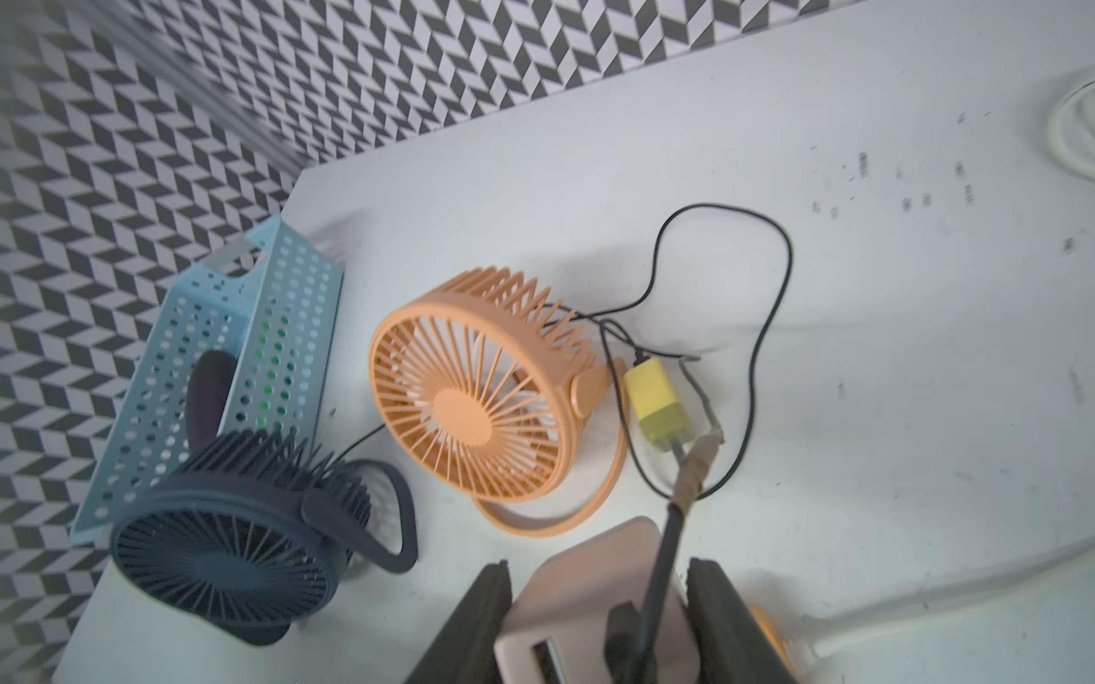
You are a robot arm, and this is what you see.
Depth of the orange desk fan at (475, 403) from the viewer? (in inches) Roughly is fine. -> 8 in
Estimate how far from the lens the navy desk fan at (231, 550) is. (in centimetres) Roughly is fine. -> 24 cm
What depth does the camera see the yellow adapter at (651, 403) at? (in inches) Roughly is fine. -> 9 in
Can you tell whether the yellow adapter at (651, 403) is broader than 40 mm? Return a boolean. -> False
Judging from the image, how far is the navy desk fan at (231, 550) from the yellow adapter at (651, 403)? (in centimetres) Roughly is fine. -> 27 cm
